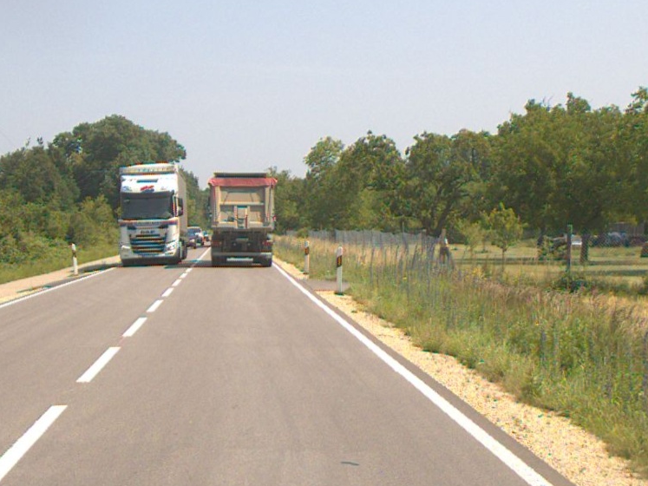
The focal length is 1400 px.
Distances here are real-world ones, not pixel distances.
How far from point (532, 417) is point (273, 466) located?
13.0 ft

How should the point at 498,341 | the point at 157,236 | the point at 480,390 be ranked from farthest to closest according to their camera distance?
1. the point at 157,236
2. the point at 498,341
3. the point at 480,390

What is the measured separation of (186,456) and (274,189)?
1786 inches

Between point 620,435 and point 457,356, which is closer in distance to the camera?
point 620,435

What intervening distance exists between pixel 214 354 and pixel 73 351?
196cm

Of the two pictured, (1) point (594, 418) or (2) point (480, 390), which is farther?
(2) point (480, 390)

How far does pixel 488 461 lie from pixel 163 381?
216 inches

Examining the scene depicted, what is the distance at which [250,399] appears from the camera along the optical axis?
12.6 metres

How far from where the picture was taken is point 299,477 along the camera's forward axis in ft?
28.6

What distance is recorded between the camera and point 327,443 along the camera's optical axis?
1019 centimetres

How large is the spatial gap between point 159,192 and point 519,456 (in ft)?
170

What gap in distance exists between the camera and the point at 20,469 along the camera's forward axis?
29.3 ft

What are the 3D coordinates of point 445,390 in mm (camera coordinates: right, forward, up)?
(1163, 13589, -1351)

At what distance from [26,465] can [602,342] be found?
7.84 meters

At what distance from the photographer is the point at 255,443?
396 inches

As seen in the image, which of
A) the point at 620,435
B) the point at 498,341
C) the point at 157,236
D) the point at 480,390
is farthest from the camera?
the point at 157,236

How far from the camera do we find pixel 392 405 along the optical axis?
12.4m

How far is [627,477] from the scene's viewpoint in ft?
30.9

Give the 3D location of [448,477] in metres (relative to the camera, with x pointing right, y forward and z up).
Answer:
(0.77, 8.78, -1.39)

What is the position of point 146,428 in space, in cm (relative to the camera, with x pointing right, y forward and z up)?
(-138, 1081, -137)

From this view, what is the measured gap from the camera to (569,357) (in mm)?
15934

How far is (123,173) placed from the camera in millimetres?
63250

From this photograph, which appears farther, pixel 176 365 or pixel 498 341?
pixel 498 341
